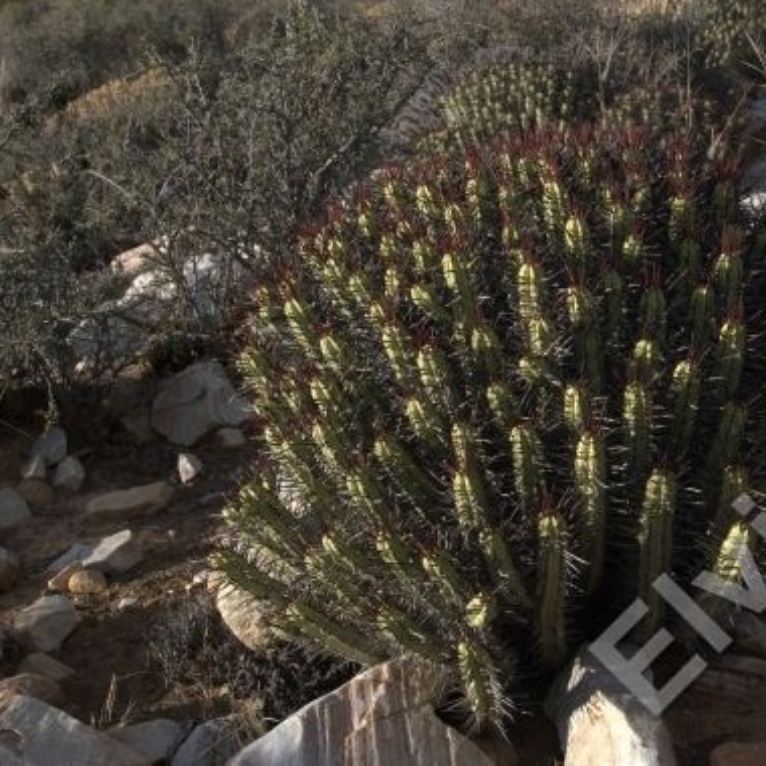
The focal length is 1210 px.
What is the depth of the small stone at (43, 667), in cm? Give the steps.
Opposite edges: (21, 659), (73, 674)
Physical span ≈ 16.2 cm
Span in the image = √((73 - 21)² + (674 - 659)²) = 54 px
Distance = focal length × physical span / span in the image = 1210 × 16.2 / 54 = 363.0 cm
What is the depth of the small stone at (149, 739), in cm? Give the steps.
Opposite edges: (109, 730), (189, 730)
Physical span ≈ 20.6 cm
Span in the image = 189 - 109 = 80 px
Distance = focal length × physical span / span in the image = 1210 × 20.6 / 80 = 311.6 cm
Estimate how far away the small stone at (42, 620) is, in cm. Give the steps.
Opposite edges: (73, 600), (27, 647)
Physical span ≈ 20.9 cm
Span in the image = √((73 - 27)² + (647 - 600)²) = 66 px
Distance = focal length × physical span / span in the image = 1210 × 20.9 / 66 = 383.2 cm
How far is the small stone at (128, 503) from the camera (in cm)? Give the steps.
Opposite edges: (82, 512), (173, 494)
Physical span ≈ 36.4 cm
Span in the image = √((173 - 82)² + (512 - 494)²) = 93 px
Distance = focal length × physical span / span in the image = 1210 × 36.4 / 93 = 473.6 cm
